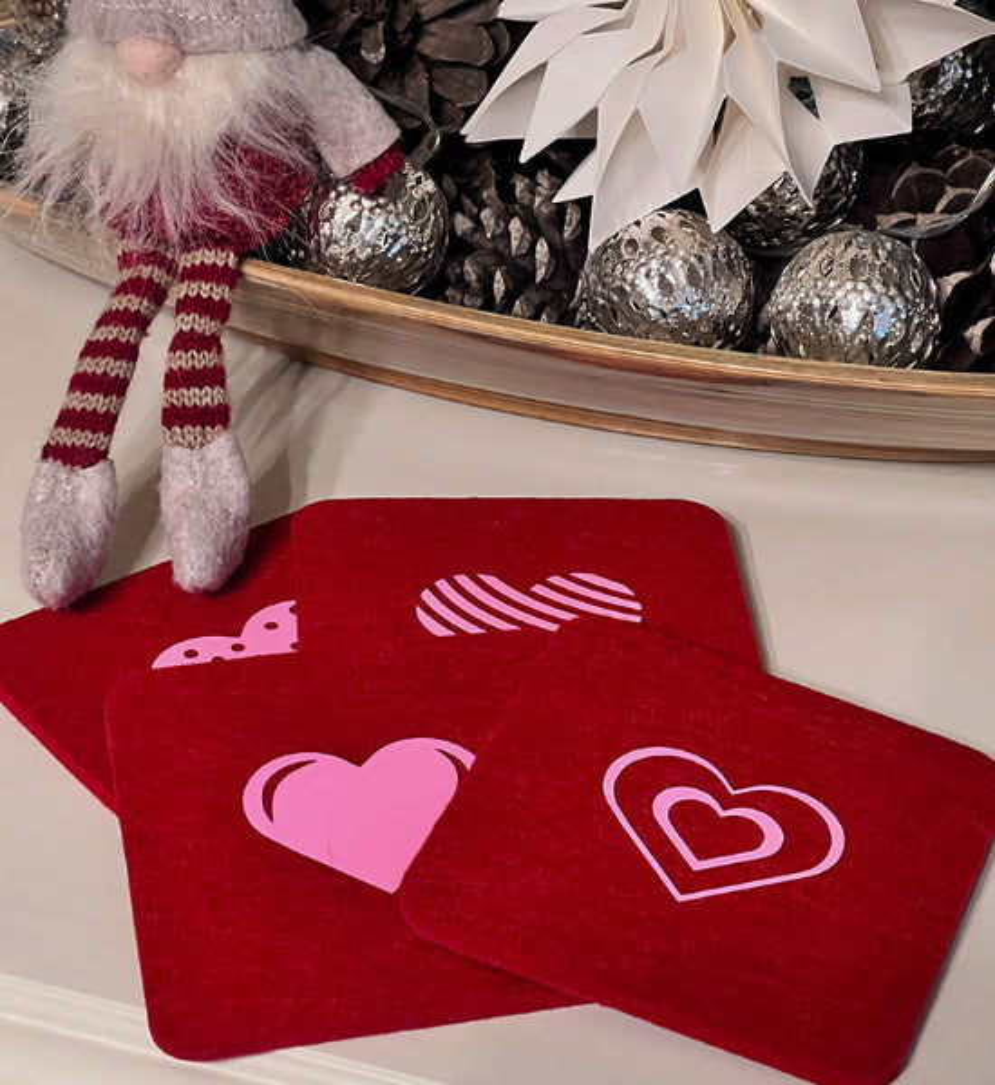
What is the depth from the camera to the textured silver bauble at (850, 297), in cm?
51.9
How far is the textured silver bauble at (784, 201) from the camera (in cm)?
57.1
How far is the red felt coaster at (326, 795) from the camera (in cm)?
43.1
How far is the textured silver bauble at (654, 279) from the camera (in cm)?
53.2
